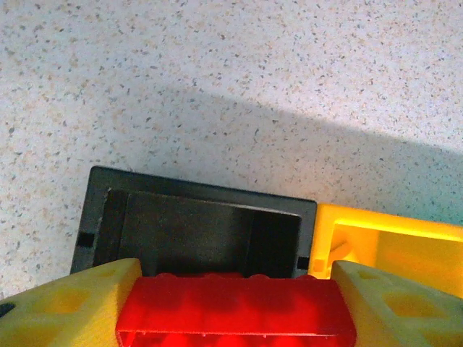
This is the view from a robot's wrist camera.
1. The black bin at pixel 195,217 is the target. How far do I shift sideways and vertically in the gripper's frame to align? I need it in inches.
Left: 1.2 in, then down: 2.2 in
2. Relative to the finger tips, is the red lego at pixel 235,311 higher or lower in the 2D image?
Lower
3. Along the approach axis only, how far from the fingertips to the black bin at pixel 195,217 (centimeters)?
11.1 cm
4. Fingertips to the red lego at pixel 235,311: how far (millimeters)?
15 mm
